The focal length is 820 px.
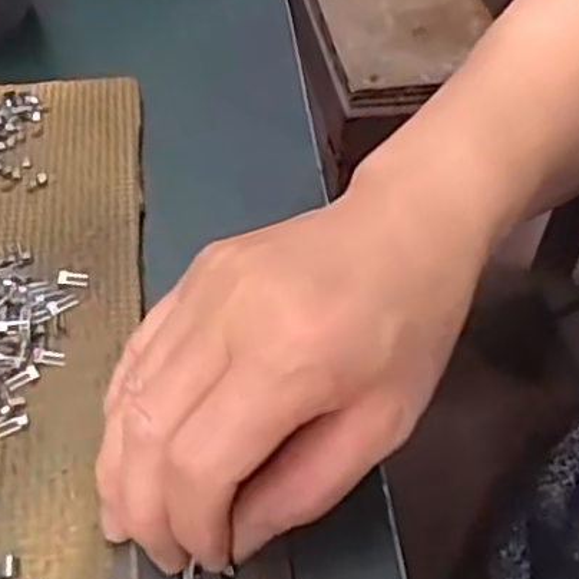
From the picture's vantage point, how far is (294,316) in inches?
9.02

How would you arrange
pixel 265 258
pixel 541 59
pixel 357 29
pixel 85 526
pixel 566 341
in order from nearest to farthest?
pixel 265 258
pixel 85 526
pixel 541 59
pixel 566 341
pixel 357 29

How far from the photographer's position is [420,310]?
0.24 m

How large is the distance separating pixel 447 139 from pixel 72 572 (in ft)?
0.62

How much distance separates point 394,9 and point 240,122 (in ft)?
0.42

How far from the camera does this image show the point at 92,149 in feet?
1.25

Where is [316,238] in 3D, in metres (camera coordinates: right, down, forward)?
(0.008, -0.016, 0.253)

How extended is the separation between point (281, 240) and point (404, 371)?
0.173 ft

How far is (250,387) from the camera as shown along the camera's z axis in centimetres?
22.0

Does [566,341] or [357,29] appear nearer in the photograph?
[566,341]

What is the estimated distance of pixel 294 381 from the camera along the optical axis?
0.22m

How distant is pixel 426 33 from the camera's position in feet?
1.63

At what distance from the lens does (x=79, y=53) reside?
53.6 cm

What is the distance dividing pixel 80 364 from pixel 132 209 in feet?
0.27

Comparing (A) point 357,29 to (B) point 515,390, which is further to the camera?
(A) point 357,29

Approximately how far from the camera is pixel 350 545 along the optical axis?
28.5 cm

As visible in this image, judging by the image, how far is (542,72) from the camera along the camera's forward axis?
31.5 centimetres

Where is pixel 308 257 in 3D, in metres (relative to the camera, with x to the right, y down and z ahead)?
(0.005, -0.010, 0.245)

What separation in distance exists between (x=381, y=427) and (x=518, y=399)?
0.18 metres

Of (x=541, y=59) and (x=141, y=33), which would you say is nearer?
(x=541, y=59)

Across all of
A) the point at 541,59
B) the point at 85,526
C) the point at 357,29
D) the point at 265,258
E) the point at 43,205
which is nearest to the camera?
the point at 265,258

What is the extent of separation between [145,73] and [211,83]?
0.150ft

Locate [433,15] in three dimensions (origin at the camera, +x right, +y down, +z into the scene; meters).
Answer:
(0.090, -0.172, 0.512)
